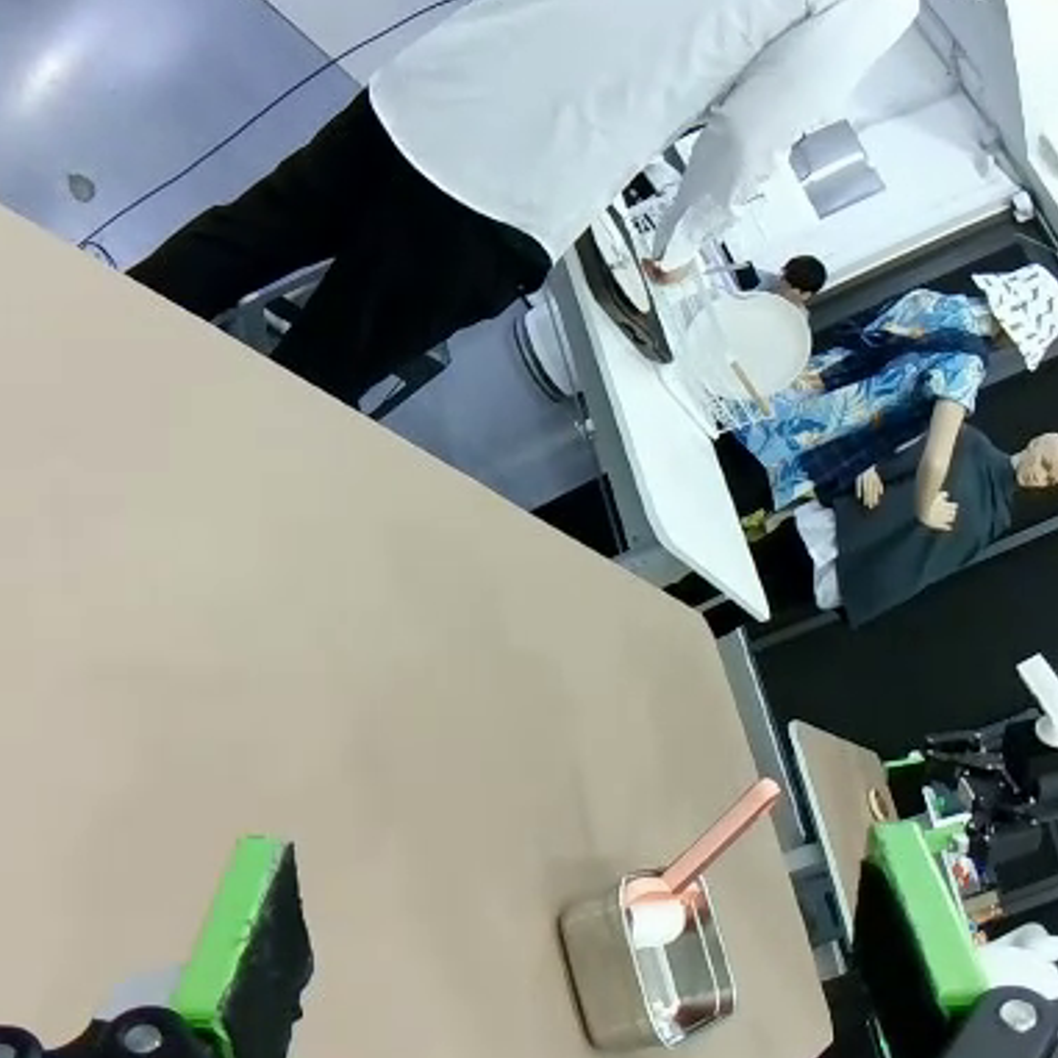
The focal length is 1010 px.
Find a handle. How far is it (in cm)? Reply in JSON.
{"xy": [765, 795], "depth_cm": 69.9}
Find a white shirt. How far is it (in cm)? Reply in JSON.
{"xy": [740, 12], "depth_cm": 100.3}
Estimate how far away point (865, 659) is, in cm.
335.9
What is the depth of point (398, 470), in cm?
73.2
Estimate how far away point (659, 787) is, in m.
0.95
